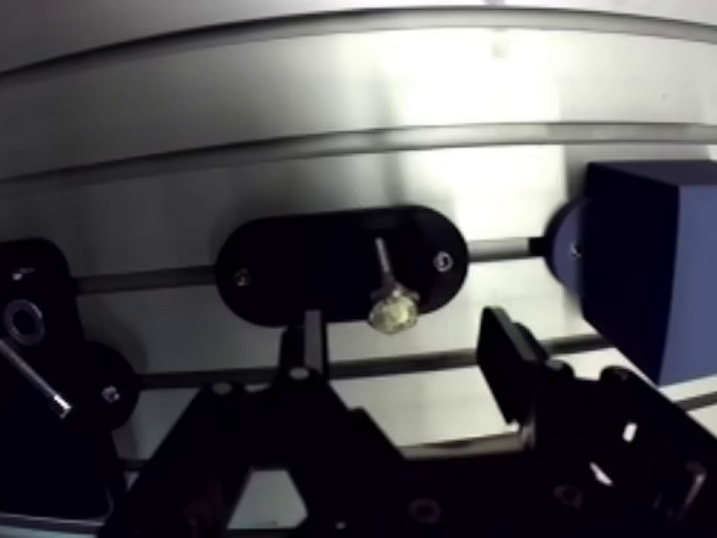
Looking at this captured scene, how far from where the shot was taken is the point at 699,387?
26.5 cm

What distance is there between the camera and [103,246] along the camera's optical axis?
0.221 meters

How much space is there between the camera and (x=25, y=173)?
8.16 inches

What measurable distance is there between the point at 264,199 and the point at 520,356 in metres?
0.123

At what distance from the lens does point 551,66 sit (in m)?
0.211

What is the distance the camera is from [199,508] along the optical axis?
91 mm

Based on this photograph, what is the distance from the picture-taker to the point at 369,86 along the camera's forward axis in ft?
0.687

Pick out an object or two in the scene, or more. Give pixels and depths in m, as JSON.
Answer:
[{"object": "desk", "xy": [276, 87], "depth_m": 0.207}, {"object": "black oval plate", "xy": [276, 272], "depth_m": 0.217}, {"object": "blue cube", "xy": [664, 243], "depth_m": 0.170}]

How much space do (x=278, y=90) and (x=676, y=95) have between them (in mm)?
182

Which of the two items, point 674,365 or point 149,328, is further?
point 149,328

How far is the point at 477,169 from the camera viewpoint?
22.2cm

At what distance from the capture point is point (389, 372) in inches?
9.80

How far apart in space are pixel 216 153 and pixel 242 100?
2.6 centimetres

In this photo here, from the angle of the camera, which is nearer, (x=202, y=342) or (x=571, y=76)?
(x=571, y=76)

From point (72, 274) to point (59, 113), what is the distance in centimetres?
7.2

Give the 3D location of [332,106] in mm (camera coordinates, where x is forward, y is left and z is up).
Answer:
(211, 10, 64)

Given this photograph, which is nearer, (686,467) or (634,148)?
(686,467)

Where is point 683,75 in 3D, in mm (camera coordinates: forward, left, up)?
(214, -155, 90)
